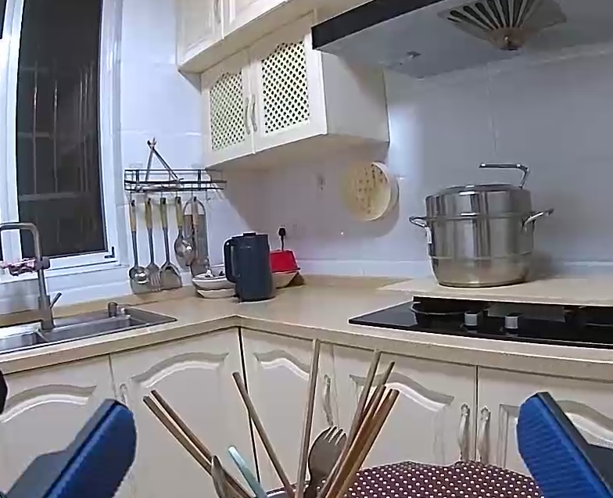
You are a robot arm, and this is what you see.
From where the camera is, is point (307, 327) the more distant one compared to point (267, 180)?
Answer: No.
What's the camera depth reading for point (296, 132)?
Answer: Somewhere near 5.1 ft.
Check whether the distance from the camera to point (107, 107) exceeds 7.5 ft.
Answer: No.
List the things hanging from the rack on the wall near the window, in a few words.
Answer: Ladles, spatulas and other cooking utensils
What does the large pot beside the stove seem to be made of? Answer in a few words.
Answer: Shiny stainless steel
Please report the distance between the lens and the metal fork seen at (325, 450).
Answer: The camera is 1.3 ft from the metal fork seen at (325, 450).
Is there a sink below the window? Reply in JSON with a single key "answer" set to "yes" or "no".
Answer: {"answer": "yes"}
